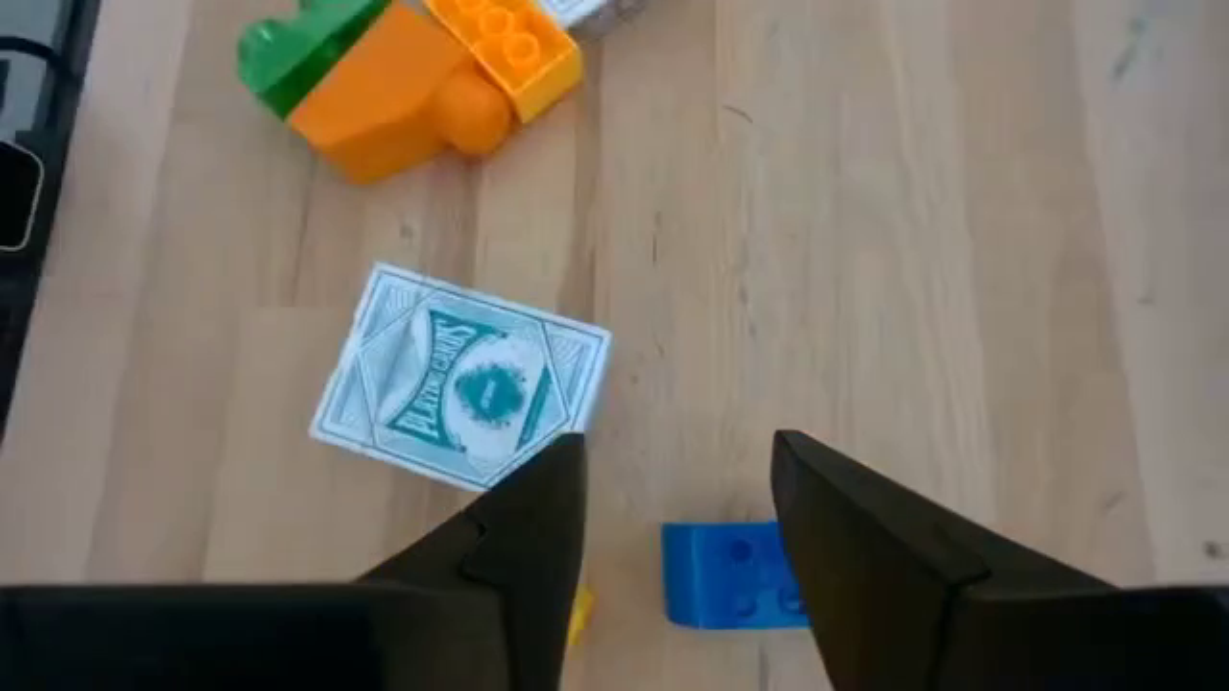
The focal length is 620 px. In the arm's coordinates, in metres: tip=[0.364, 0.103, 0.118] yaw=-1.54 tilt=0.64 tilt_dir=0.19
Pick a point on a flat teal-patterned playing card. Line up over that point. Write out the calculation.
Flat teal-patterned playing card: pixel (461, 384)
Spot straight below the gripper: (684, 487)
Offset right in the image ≈ -0.073 m
Offset up in the image ≈ 0.033 m
Image right, in the arm's axes = (cos(yaw), sin(yaw)) = (cos(-1.54), sin(-1.54)) = (0.031, -1.000)
Image up, in the arm's axes = (-sin(yaw), cos(yaw)) = (1.000, 0.031)
Move = offset right * image right + offset up * image up = -0.073 * (0.031, -1.000) + 0.033 * (1.000, 0.031) = (0.031, 0.074) m
Target = tip + move = (0.364, 0.103) + (0.031, 0.074) = (0.395, 0.177) m
Length of the move = sqrt(0.031^2 + 0.074^2) = 0.080 m
Lined up before moving (within 0.02 m)? 0.080 >= 0.02, so no
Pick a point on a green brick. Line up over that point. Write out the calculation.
Green brick: pixel (312, 50)
Spot straight below the gripper: (684, 487)
Offset right in the image ≈ -0.131 m
Offset up in the image ≈ 0.154 m
Image right, in the arm's axes = (cos(yaw), sin(yaw)) = (cos(-1.54), sin(-1.54)) = (0.031, -1.000)
Image up, in the arm's axes = (-sin(yaw), cos(yaw)) = (1.000, 0.031)
Move = offset right * image right + offset up * image up = -0.131 * (0.031, -1.000) + 0.154 * (1.000, 0.031) = (0.150, 0.136) m
Target = tip + move = (0.364, 0.103) + (0.150, 0.136) = (0.514, 0.239) m
Length of the move = sqrt(0.150^2 + 0.136^2) = 0.202 m
Lined up before moving (within 0.02 m)? 0.202 >= 0.02, so no
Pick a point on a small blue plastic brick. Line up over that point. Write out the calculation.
Small blue plastic brick: pixel (730, 574)
Spot straight below the gripper: (684, 487)
Offset right in the image ≈ 0.014 m
Offset up in the image ≈ -0.027 m
Image right, in the arm's axes = (cos(yaw), sin(yaw)) = (cos(-1.54), sin(-1.54)) = (0.031, -1.000)
Image up, in the arm's axes = (-sin(yaw), cos(yaw)) = (1.000, 0.031)
Move = offset right * image right + offset up * image up = 0.014 * (0.031, -1.000) + (-0.027) * (1.000, 0.031) = (-0.027, -0.015) m
Target = tip + move = (0.364, 0.103) + (-0.027, -0.015) = (0.337, 0.088) m
Length of the move = sqrt((-0.027)^2 + (-0.015)^2) = 0.031 m
Lined up before moving (within 0.02 m)? 0.031 >= 0.02, so no
